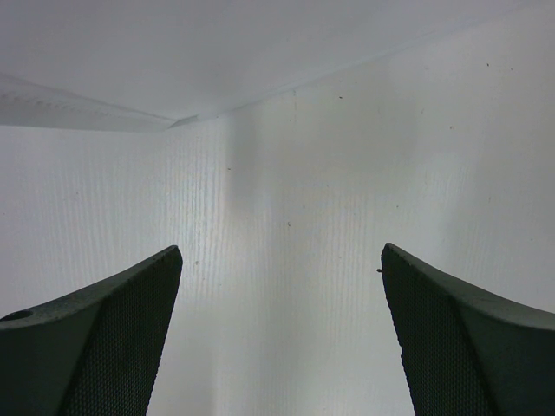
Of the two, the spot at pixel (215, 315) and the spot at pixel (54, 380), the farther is the spot at pixel (215, 315).
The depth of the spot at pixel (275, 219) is 11.2 inches.
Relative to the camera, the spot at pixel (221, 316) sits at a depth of 11.7 inches.
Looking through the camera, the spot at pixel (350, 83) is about 10.6 inches away.
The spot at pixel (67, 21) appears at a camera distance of 9.6 inches.
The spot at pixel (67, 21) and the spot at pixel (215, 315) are 10.1 inches apart.
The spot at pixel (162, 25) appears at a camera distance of 9.9 inches.
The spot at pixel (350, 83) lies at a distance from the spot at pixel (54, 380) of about 10.3 inches.
